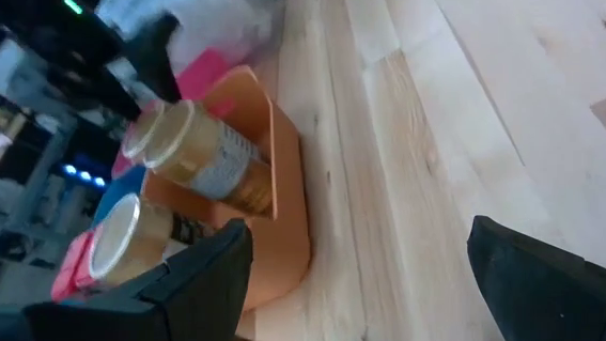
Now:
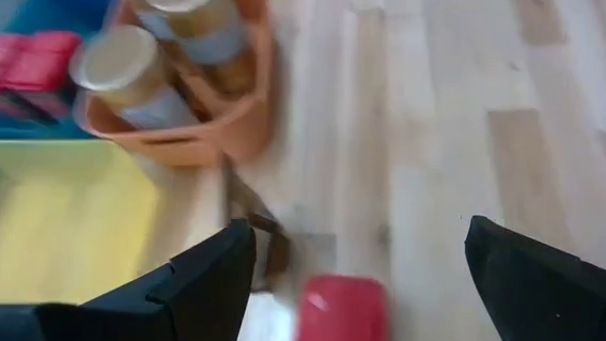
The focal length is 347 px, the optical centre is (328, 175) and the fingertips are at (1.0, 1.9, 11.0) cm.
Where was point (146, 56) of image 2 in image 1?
[133, 222]
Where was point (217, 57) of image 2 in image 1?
[227, 184]
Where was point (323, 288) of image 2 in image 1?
out of view
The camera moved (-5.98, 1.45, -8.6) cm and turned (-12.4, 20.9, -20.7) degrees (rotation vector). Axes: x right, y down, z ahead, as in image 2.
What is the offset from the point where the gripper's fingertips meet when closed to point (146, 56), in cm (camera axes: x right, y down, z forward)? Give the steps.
Same point in image 1: (133, 222)
Lens distortion: small
Without the rotation = (133, 222) rotated by (12.4, -20.9, 20.7) degrees = (-84, 21)
Shift in x = -84 − 146 = -230 px
Pixels from centre = -84 − 328 = -412 px
Depth = (focal length × move right − pixels from centre × move ahead) ÷ shift = (347 × (-5.98) − (-412) × (-8.6)) ÷ (-230) = (-2075.06 − 3543.2) ÷ (-230) = -5618.26 ÷ (-230) = 24.4 cm
Right of the camera ≈ -12.9 cm
Down from the camera ≈ -8.5 cm
From the fingertips = (right, down, depth) − fingertips = (-12.9, -8.5, 24.4) − (1.0, 1.9, 11.0) = (-13.9, -10.4, 13.4) cm
If I closed now, would that point be between the fingertips? no
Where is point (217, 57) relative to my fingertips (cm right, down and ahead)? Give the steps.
Same point in image 1: (227, 184)
Lens distortion: small
Without the rotation = (227, 184) rotated by (12.4, -20.9, 20.7) degrees = (81, 31)
Shift in x = 81 − 217 = -136 px
Pixels from centre = 81 − 328 = -247 px
Depth = (focal length × move right − pixels from centre × move ahead) ÷ shift = (347 × (-5.98) − (-247) × (-8.6)) ÷ (-136) = (-2075.06 − 2124.2) ÷ (-136) = -4199.26 ÷ (-136) = 30.9 cm
Right of the camera = (x − centre x) × depth ÷ focal length = (217 − 328) × 30.9 ÷ 347 = -9.9 cm
Down from the camera = (y − centre y) × depth ÷ focal length = (57 − 175) × 30.9 ÷ 347 = -10.5 cm
From the fingertips = (right, down, depth) − fingertips = (-9.9, -10.5, 30.9) − (1.0, 1.9, 11.0) = (-10.9, -12.4, 19.9) cm
If I closed now, would that point be between the fingertips? no
